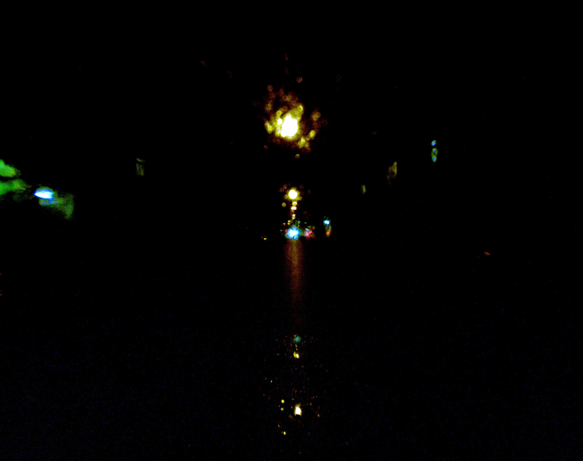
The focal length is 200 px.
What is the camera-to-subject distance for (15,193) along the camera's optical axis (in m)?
9.36

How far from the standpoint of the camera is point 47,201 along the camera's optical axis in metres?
12.1

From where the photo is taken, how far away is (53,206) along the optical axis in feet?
39.3

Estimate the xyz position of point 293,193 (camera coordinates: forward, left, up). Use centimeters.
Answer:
(3915, -12, 761)

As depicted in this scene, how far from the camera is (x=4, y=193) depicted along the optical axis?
9327 millimetres

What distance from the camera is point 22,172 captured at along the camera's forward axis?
29.4ft

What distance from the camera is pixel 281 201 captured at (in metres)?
56.2

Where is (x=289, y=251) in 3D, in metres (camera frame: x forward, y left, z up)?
(16.79, 0.24, -1.57)

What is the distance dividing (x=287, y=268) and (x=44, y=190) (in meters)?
12.3

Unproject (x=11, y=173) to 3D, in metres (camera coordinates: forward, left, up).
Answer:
(8.52, 11.70, 2.48)

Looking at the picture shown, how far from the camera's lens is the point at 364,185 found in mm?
24270

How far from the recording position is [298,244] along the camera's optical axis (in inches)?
1005

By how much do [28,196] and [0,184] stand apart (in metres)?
1.19

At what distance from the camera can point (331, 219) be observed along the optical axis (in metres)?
44.1
